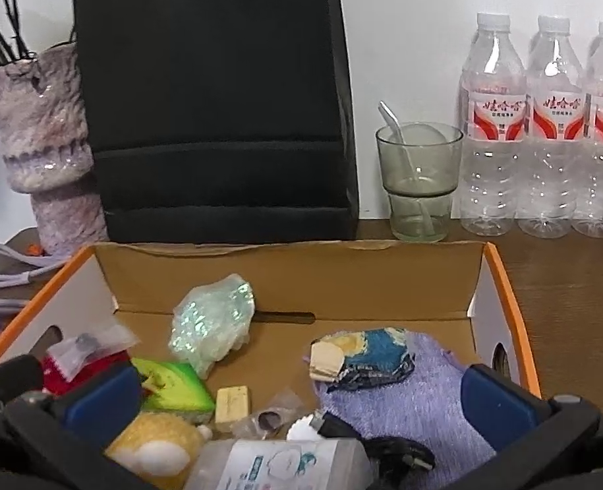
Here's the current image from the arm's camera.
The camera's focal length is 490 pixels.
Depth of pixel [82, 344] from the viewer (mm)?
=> 241 mm
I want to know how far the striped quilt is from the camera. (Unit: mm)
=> striped quilt not found
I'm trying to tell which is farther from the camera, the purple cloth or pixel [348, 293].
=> pixel [348, 293]
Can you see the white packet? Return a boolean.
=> true
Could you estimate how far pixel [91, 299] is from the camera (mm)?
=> 395 mm
